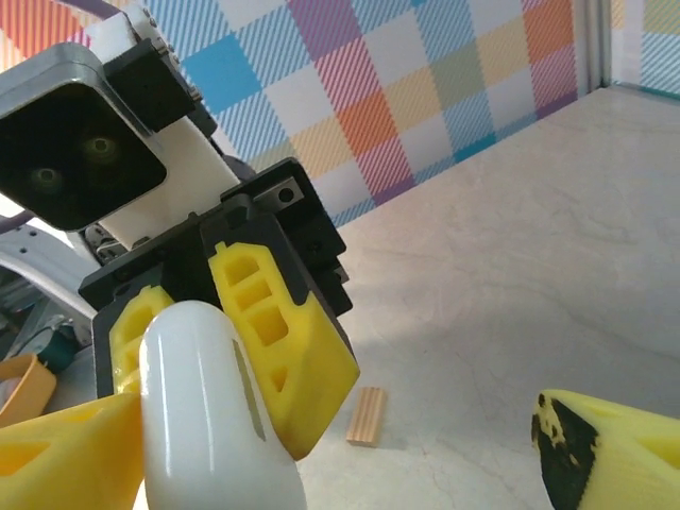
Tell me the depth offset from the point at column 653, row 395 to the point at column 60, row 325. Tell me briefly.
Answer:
Around 43.3 cm deeper.
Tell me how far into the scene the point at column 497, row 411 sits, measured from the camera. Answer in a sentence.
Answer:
I'd say 39.2 cm.
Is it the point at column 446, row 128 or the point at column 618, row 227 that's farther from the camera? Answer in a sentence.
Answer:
The point at column 446, row 128 is further away.
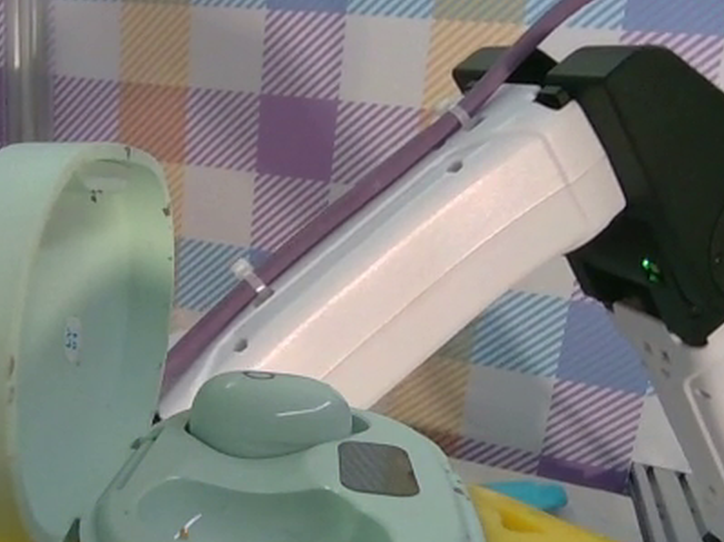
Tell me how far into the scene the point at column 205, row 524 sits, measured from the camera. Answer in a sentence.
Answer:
I'd say 6.7 cm.
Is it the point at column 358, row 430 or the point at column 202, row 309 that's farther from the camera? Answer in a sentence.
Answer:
The point at column 202, row 309 is further away.
